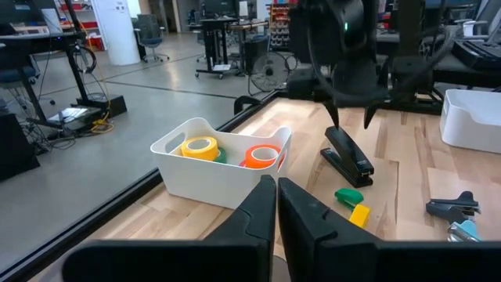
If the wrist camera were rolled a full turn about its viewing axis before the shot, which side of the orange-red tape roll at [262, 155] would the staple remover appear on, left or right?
right
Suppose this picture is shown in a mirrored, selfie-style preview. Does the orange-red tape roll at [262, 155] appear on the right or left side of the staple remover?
right
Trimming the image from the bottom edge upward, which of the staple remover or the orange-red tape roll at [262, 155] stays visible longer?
the orange-red tape roll
